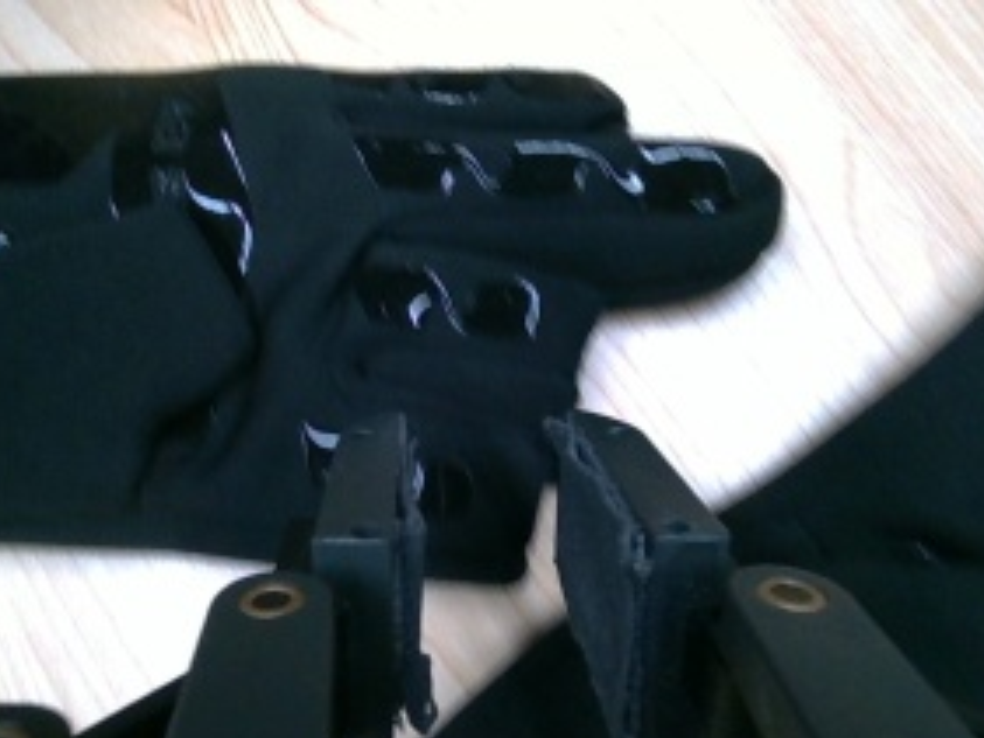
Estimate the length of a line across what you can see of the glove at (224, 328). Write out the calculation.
Real size ≈ 8.7 cm
Edges: (219, 551), (231, 72)
Size in the image = √((231 - 219)² + (551 - 72)²) = 479 px
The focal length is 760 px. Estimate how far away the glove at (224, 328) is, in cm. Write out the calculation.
Distance = focal length × real size / size in the image = 760 × 8.7 / 479 = 13.8 cm
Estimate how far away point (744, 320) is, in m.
0.141
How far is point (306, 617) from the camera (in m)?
0.066
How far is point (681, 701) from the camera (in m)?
0.075
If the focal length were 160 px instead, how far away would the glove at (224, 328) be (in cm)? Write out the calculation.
Distance = focal length × real size / size in the image = 160 × 8.7 / 479 = 2.9 cm
